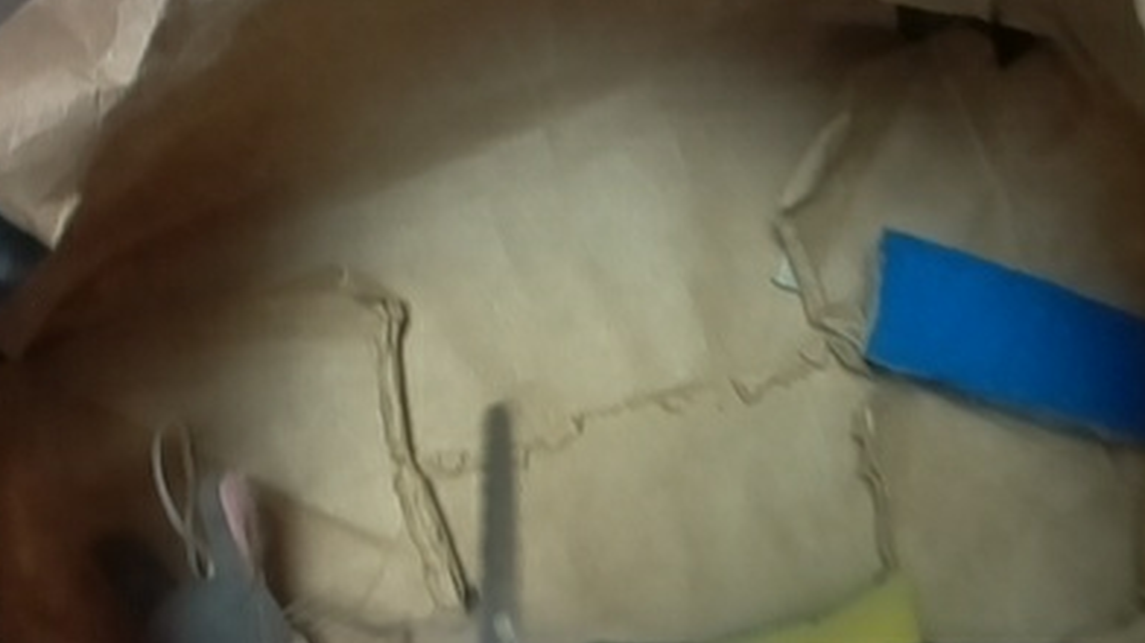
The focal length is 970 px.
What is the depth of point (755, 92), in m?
0.231
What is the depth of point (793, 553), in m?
0.228
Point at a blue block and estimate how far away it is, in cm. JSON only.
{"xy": [974, 328], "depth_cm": 20.4}
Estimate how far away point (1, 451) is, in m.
0.225
